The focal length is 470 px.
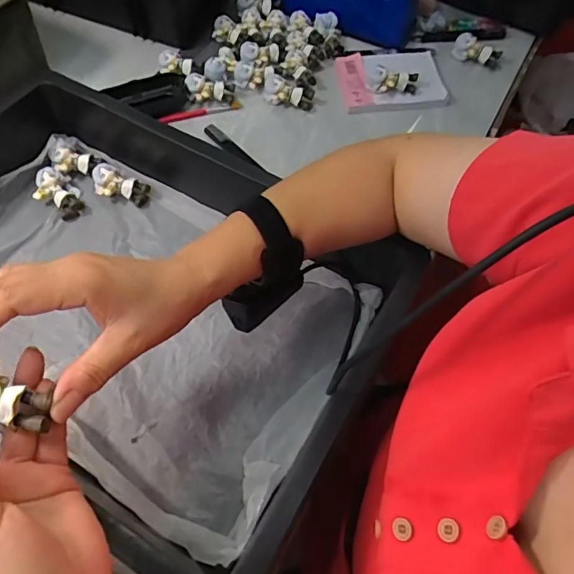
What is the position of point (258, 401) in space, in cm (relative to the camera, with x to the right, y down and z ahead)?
(-2.5, 10.1, 41.5)

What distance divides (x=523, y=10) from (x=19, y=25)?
62.2 cm

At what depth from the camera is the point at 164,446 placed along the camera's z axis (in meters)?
0.384

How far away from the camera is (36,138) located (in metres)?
0.520

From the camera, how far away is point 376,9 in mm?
563

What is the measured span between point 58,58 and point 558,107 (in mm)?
912

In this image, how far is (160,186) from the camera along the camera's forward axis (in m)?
0.516

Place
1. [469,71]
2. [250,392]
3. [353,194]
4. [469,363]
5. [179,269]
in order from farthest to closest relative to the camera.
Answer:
[469,71] > [250,392] > [353,194] > [179,269] > [469,363]

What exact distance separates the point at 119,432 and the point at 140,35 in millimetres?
508

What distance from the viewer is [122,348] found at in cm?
27.0

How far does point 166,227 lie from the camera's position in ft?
1.647

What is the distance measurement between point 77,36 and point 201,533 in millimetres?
627

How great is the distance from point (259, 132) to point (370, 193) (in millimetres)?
254

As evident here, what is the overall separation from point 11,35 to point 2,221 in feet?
0.708

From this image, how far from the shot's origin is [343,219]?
0.356 metres

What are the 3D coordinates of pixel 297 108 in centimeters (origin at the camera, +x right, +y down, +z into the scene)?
(1.3, -21.8, 57.4)

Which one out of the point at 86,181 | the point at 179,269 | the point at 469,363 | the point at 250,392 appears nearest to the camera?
the point at 469,363

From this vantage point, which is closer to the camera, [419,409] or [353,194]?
[419,409]

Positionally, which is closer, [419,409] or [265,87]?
[419,409]

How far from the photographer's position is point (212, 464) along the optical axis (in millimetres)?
384

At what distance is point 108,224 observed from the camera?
19.74 inches

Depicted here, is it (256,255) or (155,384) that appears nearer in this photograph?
(256,255)

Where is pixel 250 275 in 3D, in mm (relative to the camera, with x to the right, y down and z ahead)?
(-26, -8, 333)
